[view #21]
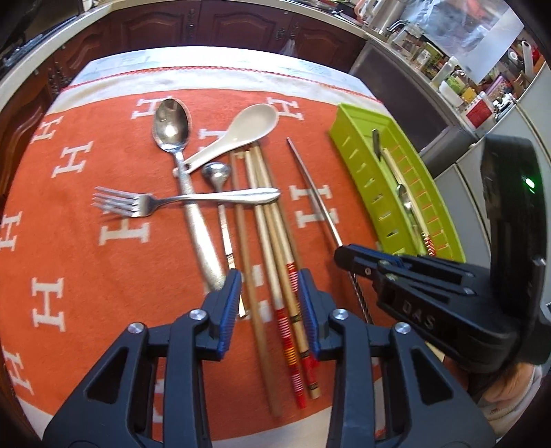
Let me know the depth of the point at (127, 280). 12.8 centimetres.
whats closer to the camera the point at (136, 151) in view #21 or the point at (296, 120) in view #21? The point at (136, 151) in view #21.
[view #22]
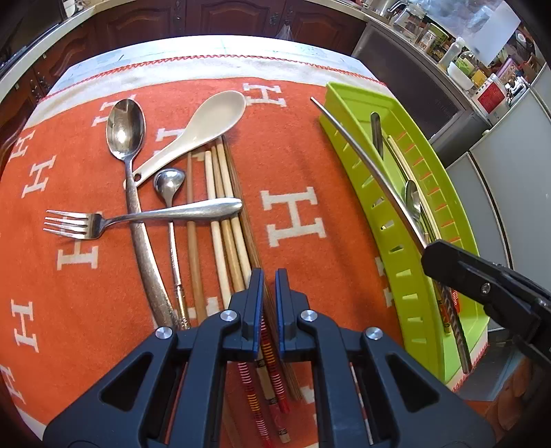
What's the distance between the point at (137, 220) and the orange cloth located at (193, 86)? 16.9 centimetres.
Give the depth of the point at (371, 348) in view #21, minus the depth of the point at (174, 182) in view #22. -8.3 centimetres.
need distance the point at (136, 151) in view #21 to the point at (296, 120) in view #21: 19.8 centimetres.
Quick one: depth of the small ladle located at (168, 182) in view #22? 14.3 centimetres.
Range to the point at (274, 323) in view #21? 14.7 centimetres.
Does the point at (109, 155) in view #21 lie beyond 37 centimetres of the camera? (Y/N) N.
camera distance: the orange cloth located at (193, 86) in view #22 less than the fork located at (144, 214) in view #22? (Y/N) N.
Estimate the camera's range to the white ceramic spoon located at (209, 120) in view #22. 16.2 centimetres.
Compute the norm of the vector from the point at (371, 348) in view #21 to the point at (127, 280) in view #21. 16.0 centimetres.
